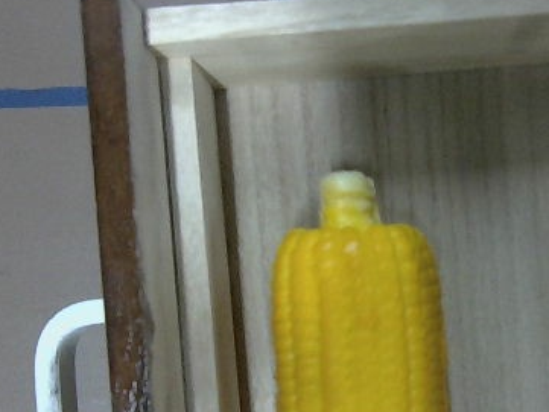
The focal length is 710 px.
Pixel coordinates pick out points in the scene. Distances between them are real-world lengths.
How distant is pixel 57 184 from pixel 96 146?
7.87 inches

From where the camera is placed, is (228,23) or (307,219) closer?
(228,23)

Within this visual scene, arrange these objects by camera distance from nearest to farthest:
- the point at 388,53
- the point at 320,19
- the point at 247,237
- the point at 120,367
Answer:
the point at 120,367 < the point at 320,19 < the point at 388,53 < the point at 247,237

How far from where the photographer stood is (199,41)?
0.680 feet

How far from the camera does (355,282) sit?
21.5 centimetres

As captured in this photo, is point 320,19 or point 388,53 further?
point 388,53

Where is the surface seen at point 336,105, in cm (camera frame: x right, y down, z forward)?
(2.2, -3.6, 25.2)

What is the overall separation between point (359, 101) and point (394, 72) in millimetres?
16

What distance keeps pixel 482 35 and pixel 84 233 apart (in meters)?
0.231

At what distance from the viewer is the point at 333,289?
0.706 ft

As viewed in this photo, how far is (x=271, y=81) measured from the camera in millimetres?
249

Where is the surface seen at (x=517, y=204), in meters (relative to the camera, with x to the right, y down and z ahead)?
(0.088, -0.001, 0.247)

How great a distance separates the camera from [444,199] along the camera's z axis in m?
0.249

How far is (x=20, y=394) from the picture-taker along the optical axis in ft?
1.190

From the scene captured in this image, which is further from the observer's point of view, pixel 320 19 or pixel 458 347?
pixel 458 347

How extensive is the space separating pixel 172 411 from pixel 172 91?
0.302 feet

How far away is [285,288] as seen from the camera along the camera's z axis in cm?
22.2

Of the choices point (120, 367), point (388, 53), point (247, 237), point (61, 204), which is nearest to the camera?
point (120, 367)

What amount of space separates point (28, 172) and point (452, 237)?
227 mm

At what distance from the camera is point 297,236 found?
22.7 centimetres

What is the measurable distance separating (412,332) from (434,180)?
61 millimetres

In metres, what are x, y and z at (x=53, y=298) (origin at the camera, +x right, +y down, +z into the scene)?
(-0.110, 0.047, 0.367)

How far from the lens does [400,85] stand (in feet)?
0.825
